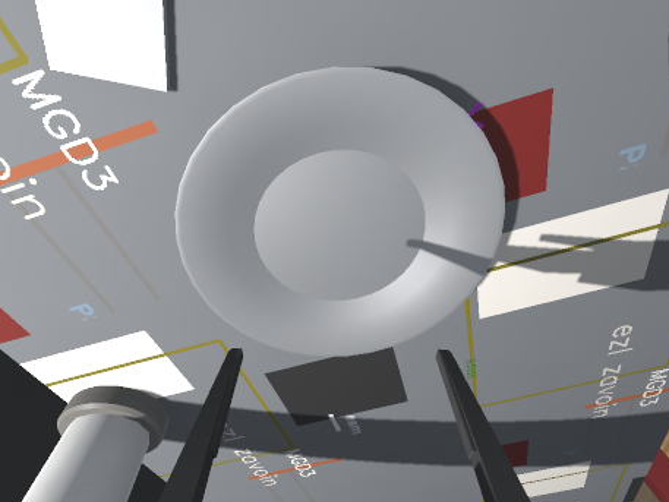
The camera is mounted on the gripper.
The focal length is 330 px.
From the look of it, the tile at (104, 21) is 0.15 metres from the camera.
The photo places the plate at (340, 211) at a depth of 0.21 metres.
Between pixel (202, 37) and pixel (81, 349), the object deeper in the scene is pixel (81, 349).
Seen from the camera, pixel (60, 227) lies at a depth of 0.21 metres.
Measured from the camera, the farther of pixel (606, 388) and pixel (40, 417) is pixel (40, 417).
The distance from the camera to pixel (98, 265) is 0.22 metres.
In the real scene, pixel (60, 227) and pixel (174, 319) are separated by 0.10 metres, point to point.
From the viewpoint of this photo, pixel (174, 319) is 0.26 metres away.
